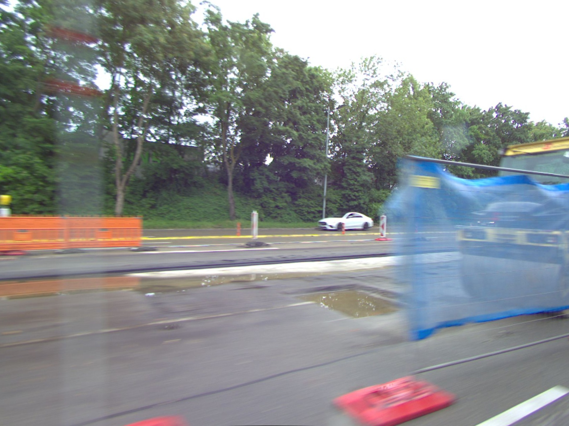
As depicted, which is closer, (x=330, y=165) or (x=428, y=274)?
(x=428, y=274)

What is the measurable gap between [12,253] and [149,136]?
21.8 meters

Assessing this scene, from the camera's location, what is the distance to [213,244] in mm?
13444

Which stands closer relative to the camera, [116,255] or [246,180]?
[116,255]

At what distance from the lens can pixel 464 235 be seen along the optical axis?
3.69 metres

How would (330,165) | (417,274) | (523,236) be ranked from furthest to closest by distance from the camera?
(330,165)
(523,236)
(417,274)

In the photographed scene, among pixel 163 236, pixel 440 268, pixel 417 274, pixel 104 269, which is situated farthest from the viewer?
pixel 163 236

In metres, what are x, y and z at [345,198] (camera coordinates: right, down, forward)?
(5.60, -1.26, 32.63)

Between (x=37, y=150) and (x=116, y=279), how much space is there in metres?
14.5

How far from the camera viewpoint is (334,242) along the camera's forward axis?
50.5 ft

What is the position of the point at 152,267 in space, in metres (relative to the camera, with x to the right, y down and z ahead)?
(-3.20, 1.28, 8.38)

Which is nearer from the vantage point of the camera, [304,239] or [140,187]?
[304,239]

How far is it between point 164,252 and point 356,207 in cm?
2400

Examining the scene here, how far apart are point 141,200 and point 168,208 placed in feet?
6.25

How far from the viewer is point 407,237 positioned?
3148 mm

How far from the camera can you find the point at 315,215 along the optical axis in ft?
102

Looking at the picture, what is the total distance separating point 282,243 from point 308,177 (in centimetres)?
1936

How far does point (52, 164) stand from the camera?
2064cm

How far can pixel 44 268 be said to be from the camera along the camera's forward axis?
25.5ft

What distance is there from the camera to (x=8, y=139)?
1991 cm

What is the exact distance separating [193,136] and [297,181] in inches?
471

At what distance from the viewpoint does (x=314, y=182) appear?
36.5 metres

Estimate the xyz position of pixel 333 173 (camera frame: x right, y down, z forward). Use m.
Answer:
(4.95, -3.89, 36.24)
